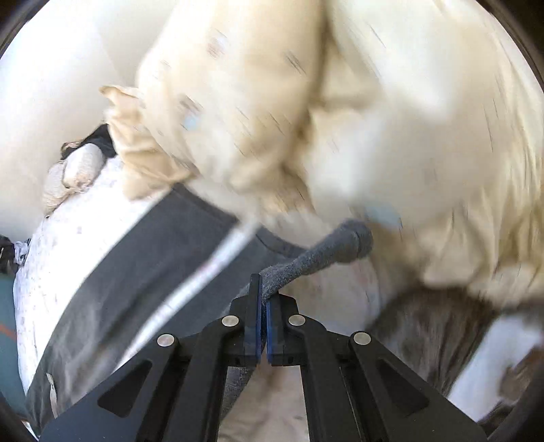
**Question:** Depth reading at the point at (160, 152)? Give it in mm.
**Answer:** 393

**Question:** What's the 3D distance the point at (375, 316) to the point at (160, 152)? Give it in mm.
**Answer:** 480

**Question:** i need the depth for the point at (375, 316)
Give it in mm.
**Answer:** 208

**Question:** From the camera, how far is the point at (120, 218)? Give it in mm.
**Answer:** 442

